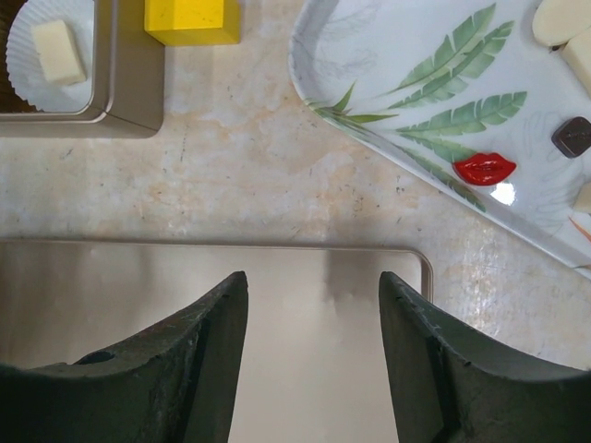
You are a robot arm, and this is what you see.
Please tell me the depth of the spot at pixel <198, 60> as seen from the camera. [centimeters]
26.4 cm
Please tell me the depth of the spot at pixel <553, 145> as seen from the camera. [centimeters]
21.1 cm
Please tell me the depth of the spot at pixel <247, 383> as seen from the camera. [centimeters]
26.3 cm
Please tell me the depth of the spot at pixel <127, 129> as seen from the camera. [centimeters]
25.2 cm
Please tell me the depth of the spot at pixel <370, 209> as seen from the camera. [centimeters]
24.2 cm
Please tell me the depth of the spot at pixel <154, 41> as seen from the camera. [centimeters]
25.7 cm
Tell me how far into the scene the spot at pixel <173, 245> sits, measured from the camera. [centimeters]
26.8 cm
